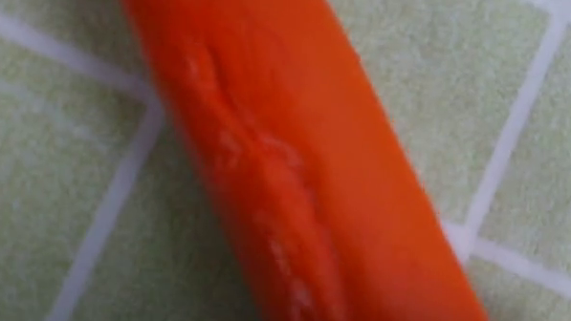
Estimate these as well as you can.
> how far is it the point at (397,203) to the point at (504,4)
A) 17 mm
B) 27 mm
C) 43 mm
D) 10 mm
C
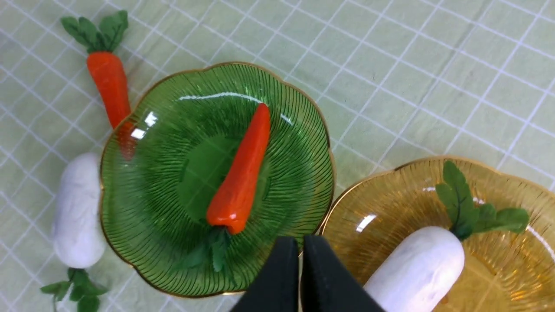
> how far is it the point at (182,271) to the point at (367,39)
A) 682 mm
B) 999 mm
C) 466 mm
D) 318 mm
D
